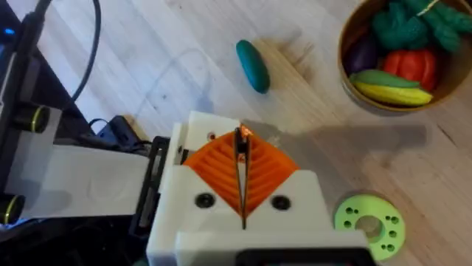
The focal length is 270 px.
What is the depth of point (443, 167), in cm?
36.2
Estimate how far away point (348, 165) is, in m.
0.395
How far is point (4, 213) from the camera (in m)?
0.174
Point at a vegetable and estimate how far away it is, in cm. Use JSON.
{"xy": [253, 66], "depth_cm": 40.2}
